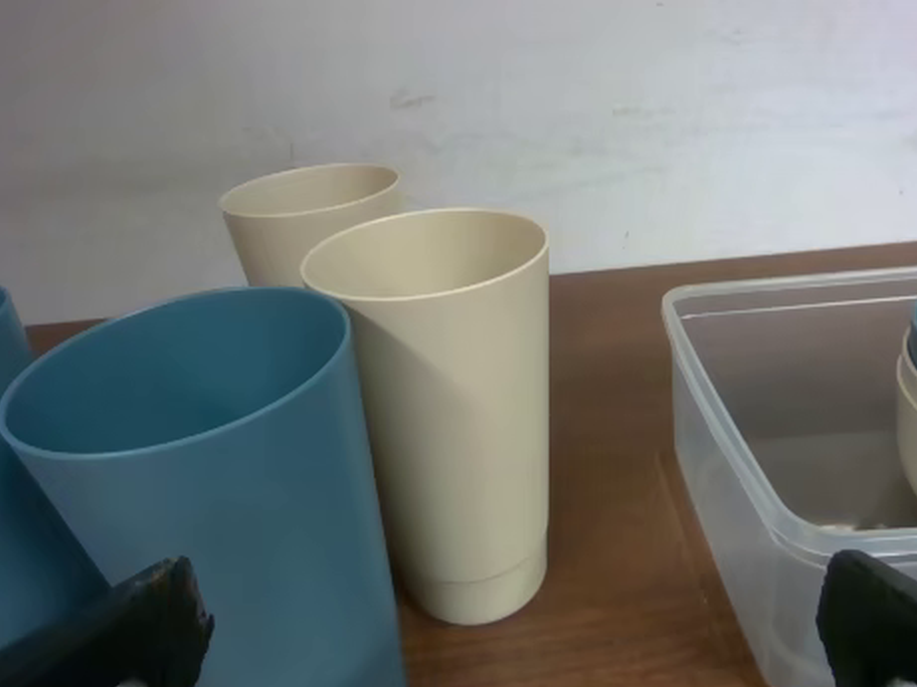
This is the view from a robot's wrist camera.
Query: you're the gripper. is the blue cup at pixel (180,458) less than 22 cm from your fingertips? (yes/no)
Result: yes
